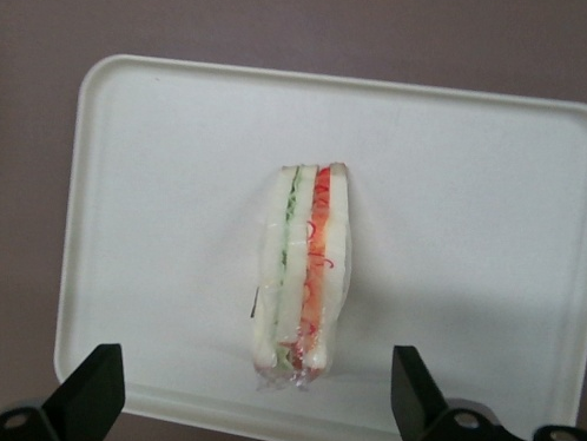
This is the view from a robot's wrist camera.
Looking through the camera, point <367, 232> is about 12.9 inches away.
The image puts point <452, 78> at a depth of 12.4 inches.
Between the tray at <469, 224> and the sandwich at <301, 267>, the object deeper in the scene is the tray.
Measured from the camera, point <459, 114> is 12.4 inches away.
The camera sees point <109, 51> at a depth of 13.5 inches.
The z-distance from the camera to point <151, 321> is 13.9 inches.
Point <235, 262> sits 13.5 inches from the camera.
